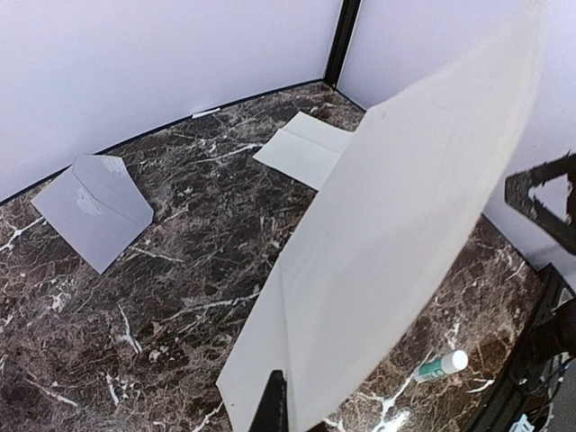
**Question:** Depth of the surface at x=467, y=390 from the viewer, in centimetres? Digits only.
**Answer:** 33.2

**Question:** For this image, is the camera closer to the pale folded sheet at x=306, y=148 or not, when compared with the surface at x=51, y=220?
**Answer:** No.

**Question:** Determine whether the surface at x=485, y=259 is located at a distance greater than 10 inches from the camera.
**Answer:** Yes.

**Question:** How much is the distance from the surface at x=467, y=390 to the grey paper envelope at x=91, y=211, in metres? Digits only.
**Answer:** 0.617

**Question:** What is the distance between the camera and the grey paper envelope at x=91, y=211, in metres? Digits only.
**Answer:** 0.419

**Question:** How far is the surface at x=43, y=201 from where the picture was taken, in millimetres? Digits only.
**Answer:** 416

